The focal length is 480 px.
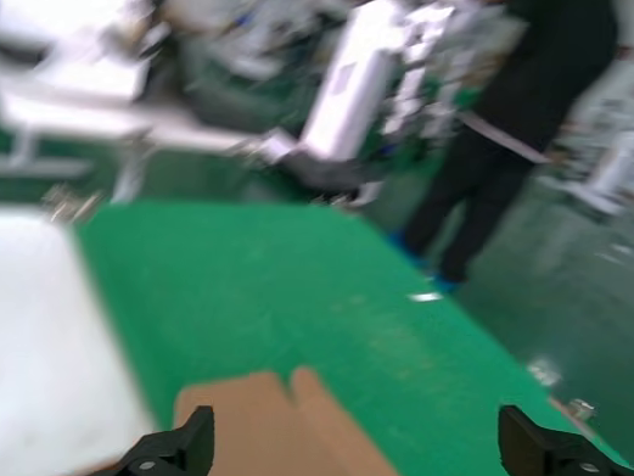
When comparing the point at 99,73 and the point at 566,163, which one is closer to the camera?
the point at 99,73

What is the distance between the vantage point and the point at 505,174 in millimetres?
1754

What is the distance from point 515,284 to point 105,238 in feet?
8.07

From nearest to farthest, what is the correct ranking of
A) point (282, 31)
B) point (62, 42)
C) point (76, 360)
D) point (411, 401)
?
point (76, 360) < point (411, 401) < point (62, 42) < point (282, 31)

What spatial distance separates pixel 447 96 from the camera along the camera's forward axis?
114.54 inches

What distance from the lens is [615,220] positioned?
4915mm

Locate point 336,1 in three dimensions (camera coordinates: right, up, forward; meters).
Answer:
(0.199, 2.389, 4.796)

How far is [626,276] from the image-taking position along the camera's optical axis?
140.13 inches

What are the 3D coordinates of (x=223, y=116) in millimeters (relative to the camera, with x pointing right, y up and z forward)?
(-263, 343, 1349)

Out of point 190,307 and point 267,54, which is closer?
point 190,307

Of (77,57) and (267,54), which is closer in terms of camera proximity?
(77,57)

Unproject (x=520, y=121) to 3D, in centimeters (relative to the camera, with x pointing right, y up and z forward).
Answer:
(71.3, 41.0, 164.6)

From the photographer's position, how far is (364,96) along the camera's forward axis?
267.3 cm

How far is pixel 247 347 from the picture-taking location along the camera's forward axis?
0.59 m

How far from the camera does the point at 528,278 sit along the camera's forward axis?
2822mm

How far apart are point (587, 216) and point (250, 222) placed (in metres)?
4.93

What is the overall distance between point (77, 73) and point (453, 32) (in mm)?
1909

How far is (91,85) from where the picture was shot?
3.672ft

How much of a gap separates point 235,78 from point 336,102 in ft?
8.07

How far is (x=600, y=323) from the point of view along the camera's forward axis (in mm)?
2631

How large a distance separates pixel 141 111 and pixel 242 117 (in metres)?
0.31

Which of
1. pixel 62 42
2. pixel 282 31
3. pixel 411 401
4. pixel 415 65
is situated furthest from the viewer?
pixel 282 31

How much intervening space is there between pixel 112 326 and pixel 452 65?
2726 mm
